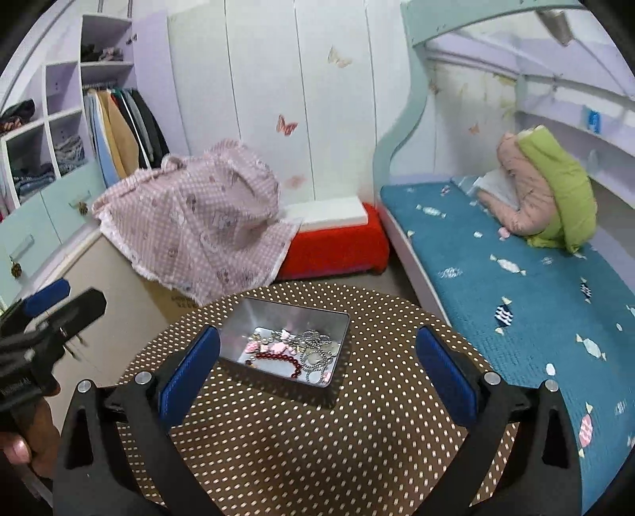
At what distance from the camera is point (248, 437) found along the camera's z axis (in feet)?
0.70

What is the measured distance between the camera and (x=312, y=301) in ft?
1.27

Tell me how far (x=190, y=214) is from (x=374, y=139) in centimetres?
109.9

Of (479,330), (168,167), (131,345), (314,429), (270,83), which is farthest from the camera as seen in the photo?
(270,83)

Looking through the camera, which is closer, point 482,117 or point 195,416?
point 195,416

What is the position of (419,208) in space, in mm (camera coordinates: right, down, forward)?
(532, -262, 1186)

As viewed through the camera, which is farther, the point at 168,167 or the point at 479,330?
the point at 168,167

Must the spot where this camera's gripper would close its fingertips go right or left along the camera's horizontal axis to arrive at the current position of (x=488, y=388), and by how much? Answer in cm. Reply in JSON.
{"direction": "right", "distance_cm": 5.5}

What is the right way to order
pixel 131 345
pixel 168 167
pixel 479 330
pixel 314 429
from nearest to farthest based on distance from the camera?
pixel 314 429
pixel 479 330
pixel 131 345
pixel 168 167

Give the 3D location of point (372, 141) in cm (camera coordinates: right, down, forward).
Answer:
(32.7, -69.7, 131.2)

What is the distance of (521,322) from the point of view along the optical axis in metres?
0.55

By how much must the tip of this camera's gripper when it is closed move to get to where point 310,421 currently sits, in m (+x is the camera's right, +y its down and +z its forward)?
(-0.008, 0.146, 0.101)

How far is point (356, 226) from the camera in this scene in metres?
1.27

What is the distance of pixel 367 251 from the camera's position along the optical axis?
133.7 cm

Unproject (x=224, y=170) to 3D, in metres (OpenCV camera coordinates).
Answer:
(-0.412, -0.389, 0.979)

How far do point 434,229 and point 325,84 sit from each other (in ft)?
3.18

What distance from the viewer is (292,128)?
49.76 inches

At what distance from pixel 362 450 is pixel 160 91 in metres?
1.71

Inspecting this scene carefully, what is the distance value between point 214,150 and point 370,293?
45.29 inches

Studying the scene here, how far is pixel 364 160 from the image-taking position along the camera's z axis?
138.5 centimetres

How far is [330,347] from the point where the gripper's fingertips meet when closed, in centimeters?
19.1

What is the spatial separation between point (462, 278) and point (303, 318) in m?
0.70

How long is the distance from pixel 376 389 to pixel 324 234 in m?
1.05

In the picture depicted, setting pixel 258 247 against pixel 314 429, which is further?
pixel 258 247

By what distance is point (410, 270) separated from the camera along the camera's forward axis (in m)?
1.00

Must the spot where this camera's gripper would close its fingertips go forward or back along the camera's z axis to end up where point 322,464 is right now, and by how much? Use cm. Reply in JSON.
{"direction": "forward", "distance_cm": 5.6}

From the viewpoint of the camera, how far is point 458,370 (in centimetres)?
7.1
